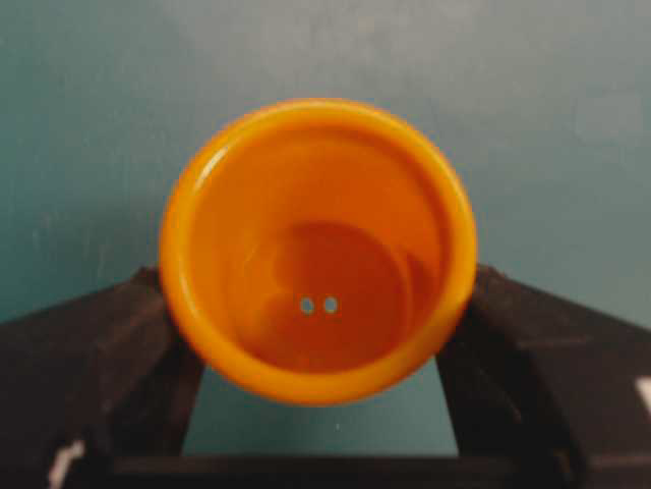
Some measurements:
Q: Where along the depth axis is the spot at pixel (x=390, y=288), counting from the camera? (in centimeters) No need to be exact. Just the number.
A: 15
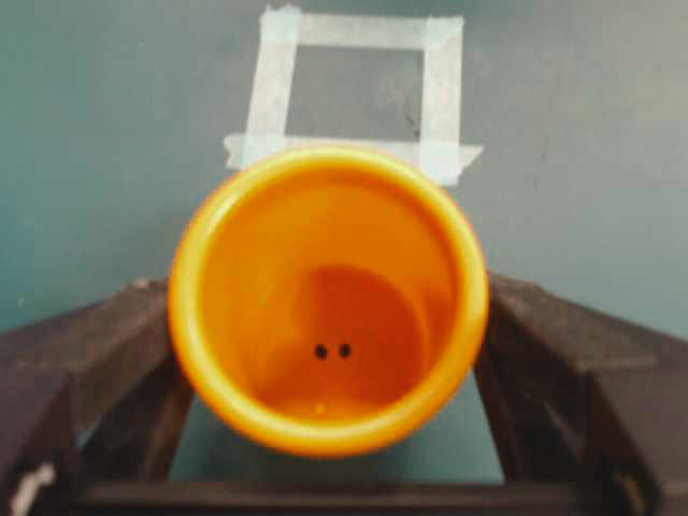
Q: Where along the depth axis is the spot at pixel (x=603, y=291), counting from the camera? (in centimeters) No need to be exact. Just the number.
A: 16
